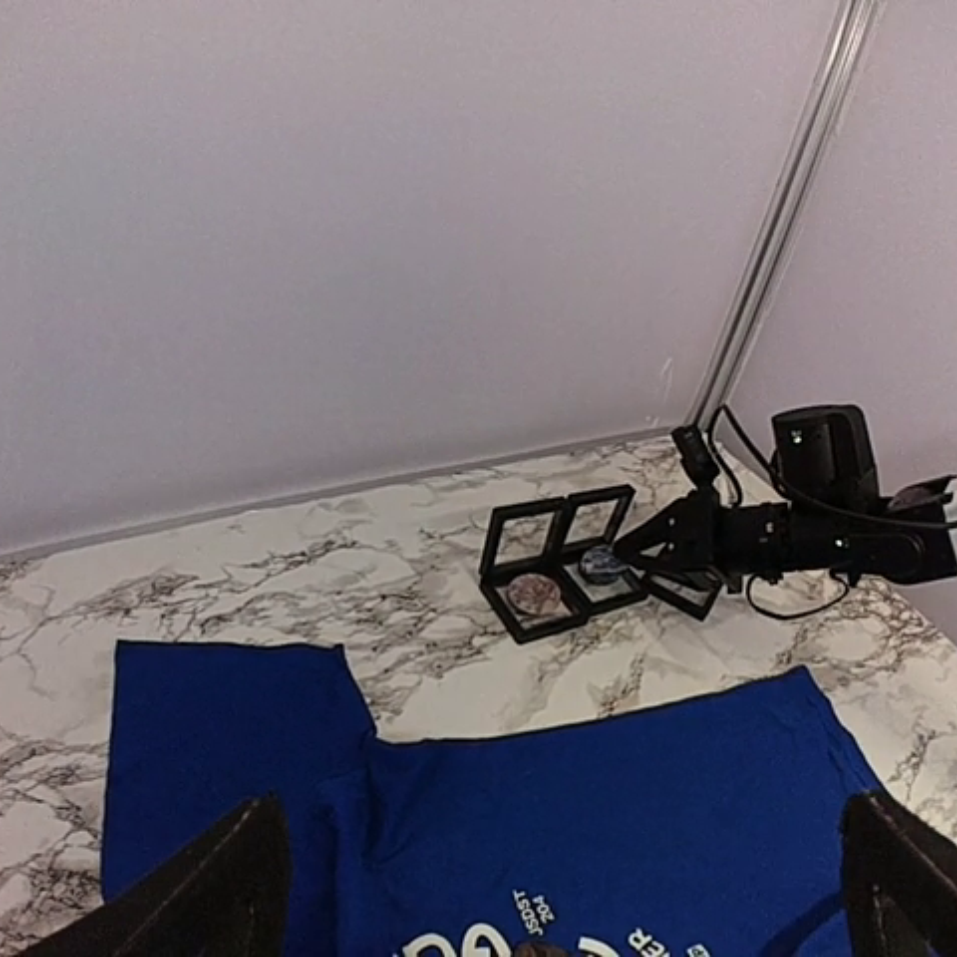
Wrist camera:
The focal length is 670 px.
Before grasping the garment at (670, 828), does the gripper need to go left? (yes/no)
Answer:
no
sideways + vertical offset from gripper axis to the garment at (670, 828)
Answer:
You'd move 0.07 m right and 0.29 m down.
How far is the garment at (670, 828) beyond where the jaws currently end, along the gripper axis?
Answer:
Close to 0.22 m.
